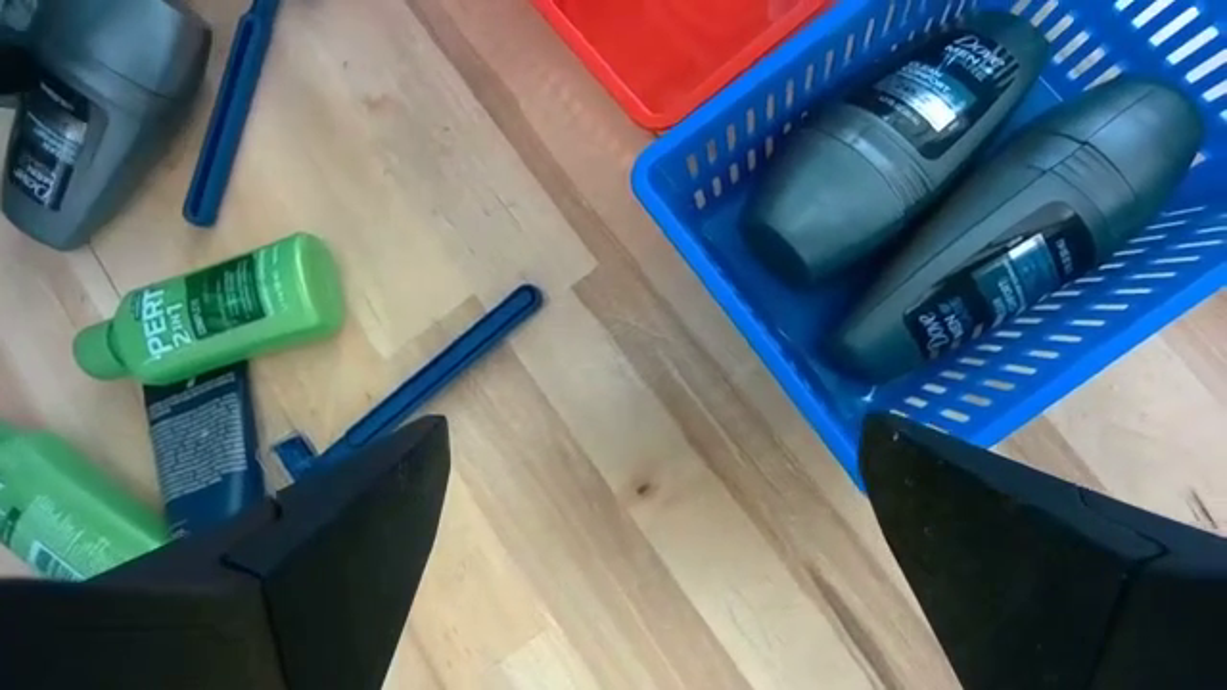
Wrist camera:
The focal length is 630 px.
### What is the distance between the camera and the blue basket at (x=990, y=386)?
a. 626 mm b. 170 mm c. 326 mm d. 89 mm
b

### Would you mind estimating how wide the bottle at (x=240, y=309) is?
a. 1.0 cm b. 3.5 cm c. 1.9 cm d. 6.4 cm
b

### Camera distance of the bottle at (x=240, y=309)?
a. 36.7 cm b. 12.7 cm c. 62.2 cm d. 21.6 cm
d

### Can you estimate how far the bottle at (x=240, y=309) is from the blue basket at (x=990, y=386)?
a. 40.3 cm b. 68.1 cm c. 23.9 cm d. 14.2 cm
c

